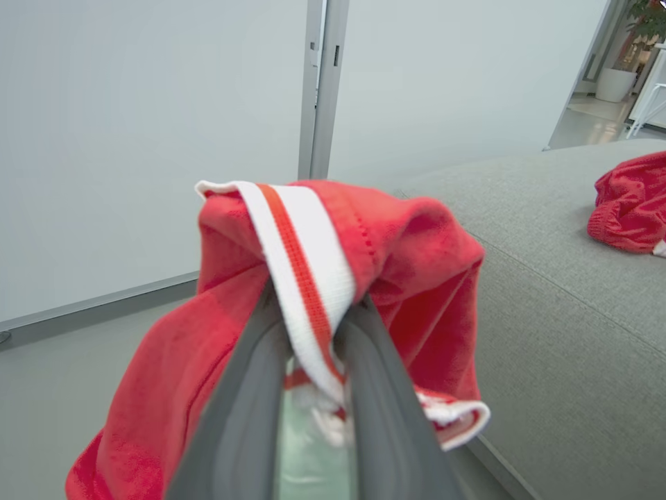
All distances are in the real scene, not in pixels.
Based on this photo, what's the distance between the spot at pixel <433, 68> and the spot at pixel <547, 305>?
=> Looks like 64.3 centimetres.
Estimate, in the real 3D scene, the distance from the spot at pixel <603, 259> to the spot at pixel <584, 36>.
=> About 105.8 centimetres apart.
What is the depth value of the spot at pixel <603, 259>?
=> Roughly 37.9 centimetres from the viewpoint.
